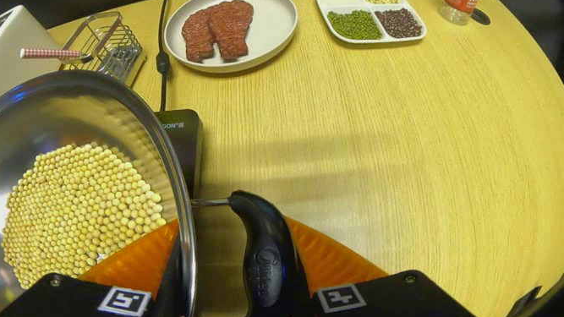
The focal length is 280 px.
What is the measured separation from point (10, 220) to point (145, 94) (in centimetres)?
26.4

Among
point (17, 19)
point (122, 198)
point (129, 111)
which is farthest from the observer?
point (17, 19)

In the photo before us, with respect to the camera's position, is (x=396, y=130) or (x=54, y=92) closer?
(x=54, y=92)

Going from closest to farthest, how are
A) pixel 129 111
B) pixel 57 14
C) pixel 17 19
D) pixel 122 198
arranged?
1. pixel 129 111
2. pixel 122 198
3. pixel 17 19
4. pixel 57 14

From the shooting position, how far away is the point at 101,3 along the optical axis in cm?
39.0

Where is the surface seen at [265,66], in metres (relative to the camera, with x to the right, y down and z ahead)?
(-0.020, -0.140, 0.348)

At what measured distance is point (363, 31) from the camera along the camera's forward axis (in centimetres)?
34.4

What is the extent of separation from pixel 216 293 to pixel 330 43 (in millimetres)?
383

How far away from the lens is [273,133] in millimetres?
310

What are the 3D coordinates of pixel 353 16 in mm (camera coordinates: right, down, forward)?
(121, -237, 357)

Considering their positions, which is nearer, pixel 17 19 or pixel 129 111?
pixel 129 111

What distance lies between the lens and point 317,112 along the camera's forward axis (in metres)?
0.32

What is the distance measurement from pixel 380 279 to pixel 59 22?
73.4 cm

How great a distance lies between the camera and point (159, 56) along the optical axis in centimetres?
32.2

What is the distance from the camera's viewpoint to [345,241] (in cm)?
26.0

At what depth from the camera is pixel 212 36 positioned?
34.2 cm

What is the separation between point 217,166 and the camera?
0.30 metres

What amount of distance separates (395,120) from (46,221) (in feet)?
1.22

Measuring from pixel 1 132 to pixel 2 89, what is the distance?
17.8 centimetres

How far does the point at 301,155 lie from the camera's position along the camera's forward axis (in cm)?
29.8

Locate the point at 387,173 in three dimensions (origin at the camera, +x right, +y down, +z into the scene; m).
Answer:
(0.115, 0.022, 0.282)

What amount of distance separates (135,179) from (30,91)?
12.2 centimetres

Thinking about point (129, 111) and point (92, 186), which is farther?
point (92, 186)
